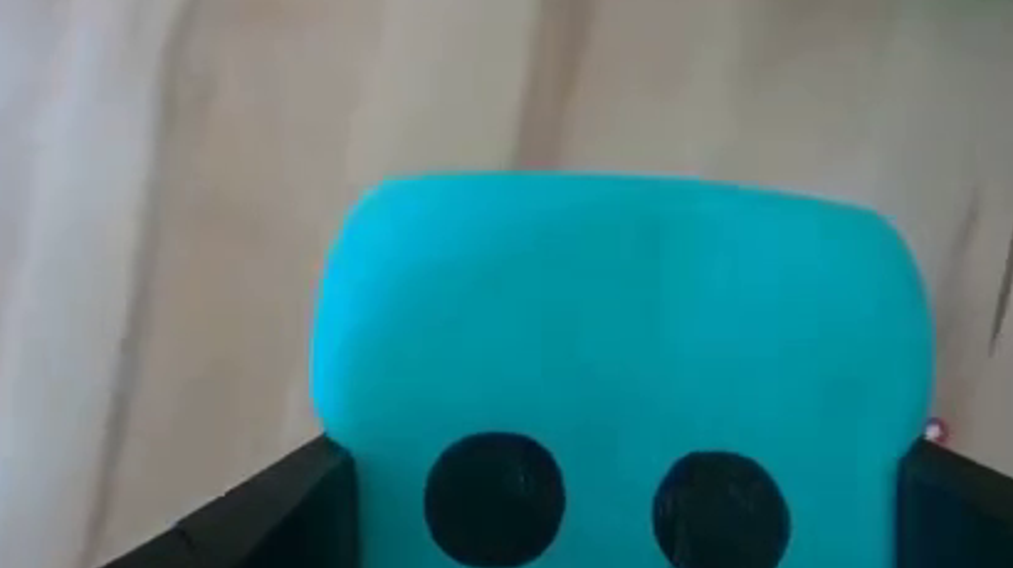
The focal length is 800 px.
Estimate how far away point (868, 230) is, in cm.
9.4
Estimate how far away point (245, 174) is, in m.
0.219
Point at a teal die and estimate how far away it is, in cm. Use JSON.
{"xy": [621, 366], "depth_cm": 9.3}
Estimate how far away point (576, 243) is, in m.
0.092
